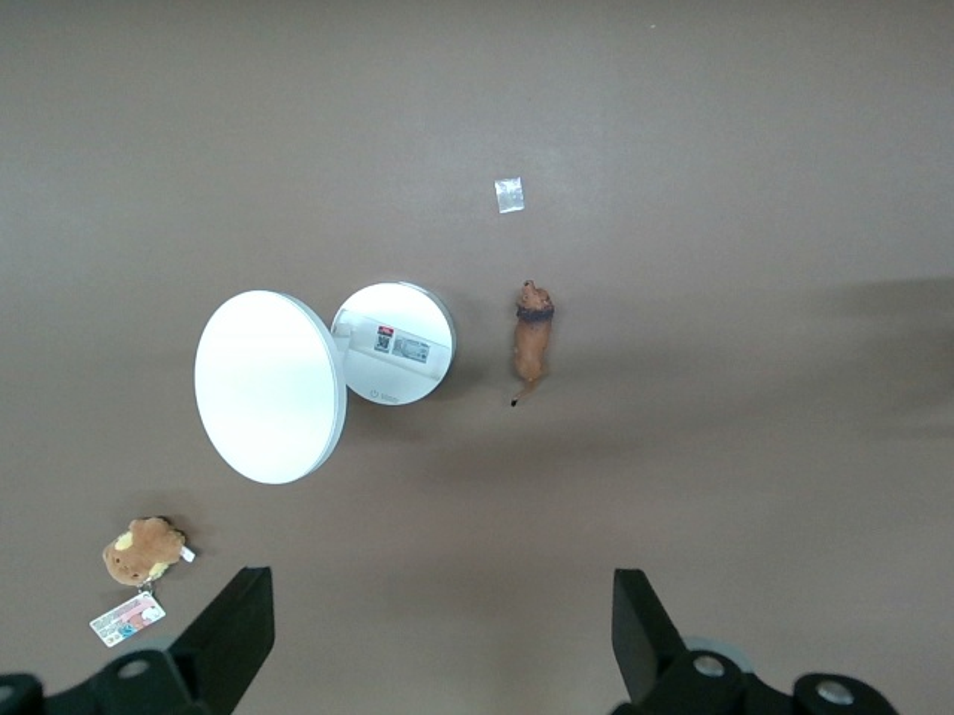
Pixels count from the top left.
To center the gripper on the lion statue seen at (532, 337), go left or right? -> right
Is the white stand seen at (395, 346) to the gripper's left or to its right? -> left
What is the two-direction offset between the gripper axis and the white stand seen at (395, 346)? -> 2.9 inches to the left and 1.8 inches up
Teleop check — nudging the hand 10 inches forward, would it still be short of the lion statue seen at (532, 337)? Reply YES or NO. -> YES
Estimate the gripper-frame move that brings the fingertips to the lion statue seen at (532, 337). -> 2.2 inches to the right, 2.2 inches up and 14.2 inches forward
